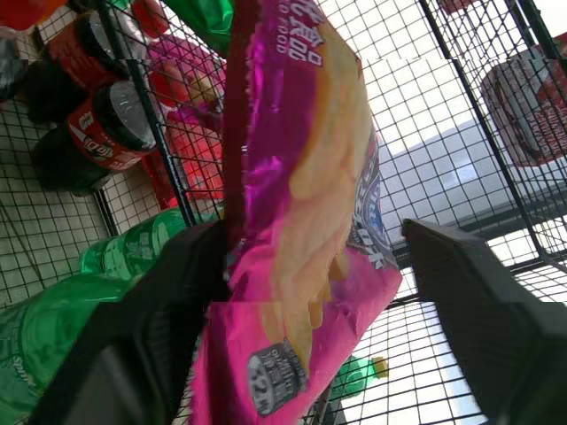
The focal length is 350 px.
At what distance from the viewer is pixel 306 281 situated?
10.4cm

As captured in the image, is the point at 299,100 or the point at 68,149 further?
the point at 68,149

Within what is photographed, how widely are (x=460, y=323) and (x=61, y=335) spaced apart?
0.17m

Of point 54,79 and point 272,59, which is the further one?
point 54,79

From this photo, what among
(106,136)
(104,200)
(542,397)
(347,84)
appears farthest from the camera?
(104,200)

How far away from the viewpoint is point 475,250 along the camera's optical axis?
0.08 m

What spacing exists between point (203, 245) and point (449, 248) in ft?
0.19

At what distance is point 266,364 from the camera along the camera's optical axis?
7.9 centimetres

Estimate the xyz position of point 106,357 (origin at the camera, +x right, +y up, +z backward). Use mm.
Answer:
(-31, -26, -60)

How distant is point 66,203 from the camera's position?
33.3cm

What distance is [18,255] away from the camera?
0.27m

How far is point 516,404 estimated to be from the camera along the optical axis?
0.06 meters

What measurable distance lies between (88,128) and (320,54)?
23.3cm

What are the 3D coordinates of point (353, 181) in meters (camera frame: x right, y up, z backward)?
(0.026, 0.011, -0.123)

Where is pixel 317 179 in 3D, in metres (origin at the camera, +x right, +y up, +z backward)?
(0.011, 0.010, -0.102)

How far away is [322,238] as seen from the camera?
110 mm

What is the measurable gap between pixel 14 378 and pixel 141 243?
117mm

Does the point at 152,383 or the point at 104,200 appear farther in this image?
the point at 104,200

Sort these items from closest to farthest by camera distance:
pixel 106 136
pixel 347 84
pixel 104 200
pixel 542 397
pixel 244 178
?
pixel 542 397, pixel 244 178, pixel 347 84, pixel 106 136, pixel 104 200

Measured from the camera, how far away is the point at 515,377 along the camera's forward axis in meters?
0.06

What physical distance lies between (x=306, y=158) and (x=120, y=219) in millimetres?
342

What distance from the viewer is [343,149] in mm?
114

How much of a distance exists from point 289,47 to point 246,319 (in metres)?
0.07
